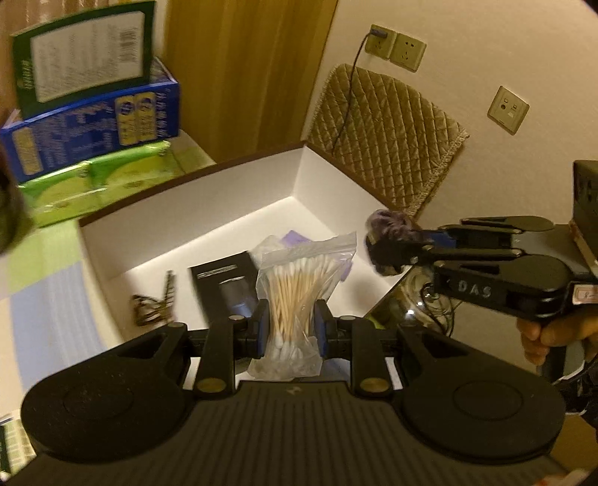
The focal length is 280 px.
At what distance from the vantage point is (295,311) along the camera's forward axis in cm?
14.4

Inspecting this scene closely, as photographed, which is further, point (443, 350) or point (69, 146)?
point (69, 146)

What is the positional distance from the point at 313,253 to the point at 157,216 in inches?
8.72

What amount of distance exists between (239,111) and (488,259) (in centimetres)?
70.6

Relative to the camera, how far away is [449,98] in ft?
1.78

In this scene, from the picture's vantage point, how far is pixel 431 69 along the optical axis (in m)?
0.54

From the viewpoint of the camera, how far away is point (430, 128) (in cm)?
56.1

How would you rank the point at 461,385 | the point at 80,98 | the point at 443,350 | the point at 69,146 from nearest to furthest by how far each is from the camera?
the point at 461,385 → the point at 443,350 → the point at 80,98 → the point at 69,146

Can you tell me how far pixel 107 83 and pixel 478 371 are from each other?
427 mm

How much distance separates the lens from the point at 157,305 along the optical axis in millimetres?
290

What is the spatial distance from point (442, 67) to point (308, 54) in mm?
389

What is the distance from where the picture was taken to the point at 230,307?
281 mm

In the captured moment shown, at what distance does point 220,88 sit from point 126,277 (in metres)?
0.50

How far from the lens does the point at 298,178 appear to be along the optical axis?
459mm

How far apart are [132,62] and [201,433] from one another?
391mm

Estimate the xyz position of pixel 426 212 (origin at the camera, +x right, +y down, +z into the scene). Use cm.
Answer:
(37.9, -7.1, 72.7)

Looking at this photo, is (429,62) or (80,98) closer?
(80,98)

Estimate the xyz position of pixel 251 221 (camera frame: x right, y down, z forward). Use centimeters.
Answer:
(-6.5, -2.4, 43.0)

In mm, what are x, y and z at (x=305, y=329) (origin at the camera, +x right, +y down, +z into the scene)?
(6, 48, 140)

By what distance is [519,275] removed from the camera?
10.9cm

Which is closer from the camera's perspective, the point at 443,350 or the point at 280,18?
the point at 443,350

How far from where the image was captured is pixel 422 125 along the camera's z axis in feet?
1.89

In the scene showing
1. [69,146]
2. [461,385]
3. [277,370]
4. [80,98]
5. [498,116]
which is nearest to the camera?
[461,385]
